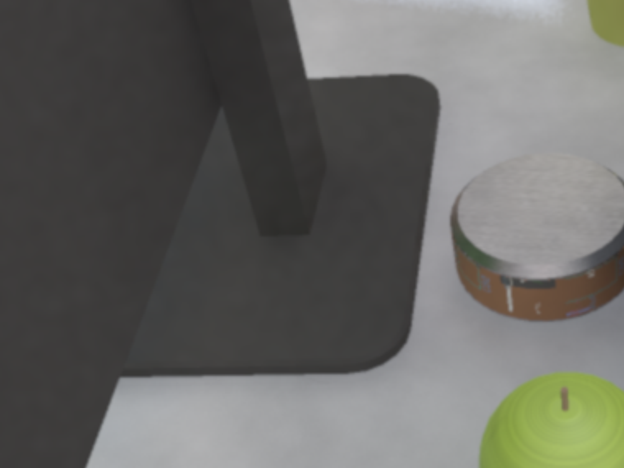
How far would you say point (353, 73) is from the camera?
683 millimetres

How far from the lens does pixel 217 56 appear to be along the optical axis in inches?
19.79

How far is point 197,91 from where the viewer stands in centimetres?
49.5

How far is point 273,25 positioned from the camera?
0.51 meters
